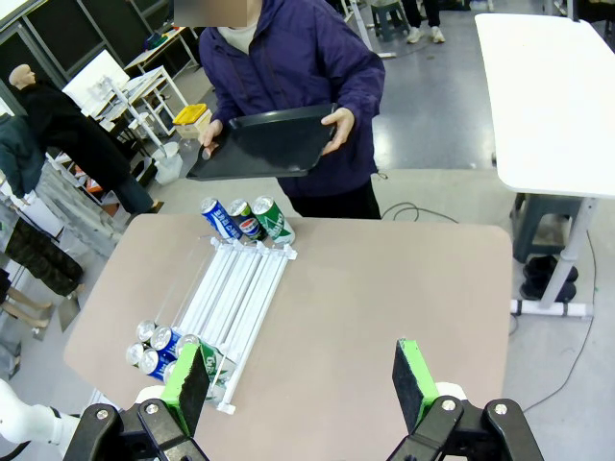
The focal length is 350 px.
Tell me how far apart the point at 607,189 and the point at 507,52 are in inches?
27.73

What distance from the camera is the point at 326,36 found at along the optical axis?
0.72 meters

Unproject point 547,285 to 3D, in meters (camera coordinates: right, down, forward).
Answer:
(1.054, 0.200, 1.284)

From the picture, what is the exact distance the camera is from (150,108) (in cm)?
315.1

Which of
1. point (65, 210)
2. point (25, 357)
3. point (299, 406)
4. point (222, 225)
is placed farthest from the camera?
point (25, 357)

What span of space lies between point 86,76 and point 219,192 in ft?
6.09

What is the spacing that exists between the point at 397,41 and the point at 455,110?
1453 millimetres

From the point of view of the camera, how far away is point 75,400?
192.7cm

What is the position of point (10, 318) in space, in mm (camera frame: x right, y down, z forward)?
(-3547, 927, 2985)

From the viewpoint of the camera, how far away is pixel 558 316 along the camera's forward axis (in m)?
1.25

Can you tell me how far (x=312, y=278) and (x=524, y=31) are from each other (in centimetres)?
132.4

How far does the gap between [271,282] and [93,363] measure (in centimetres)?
59.8

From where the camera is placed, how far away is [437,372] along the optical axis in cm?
53.6

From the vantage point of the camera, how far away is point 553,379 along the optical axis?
1114 mm

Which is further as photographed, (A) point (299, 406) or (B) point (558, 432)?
(B) point (558, 432)

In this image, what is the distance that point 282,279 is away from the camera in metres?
0.77

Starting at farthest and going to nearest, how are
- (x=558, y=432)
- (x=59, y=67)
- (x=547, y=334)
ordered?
(x=59, y=67) → (x=547, y=334) → (x=558, y=432)

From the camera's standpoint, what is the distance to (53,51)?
9.650 ft

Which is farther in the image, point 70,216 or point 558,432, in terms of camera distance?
point 70,216

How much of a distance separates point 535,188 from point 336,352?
1.850 feet

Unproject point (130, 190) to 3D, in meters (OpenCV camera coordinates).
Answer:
(-1.395, -0.391, 2.480)

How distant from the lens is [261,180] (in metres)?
2.49

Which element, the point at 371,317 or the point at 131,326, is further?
the point at 131,326
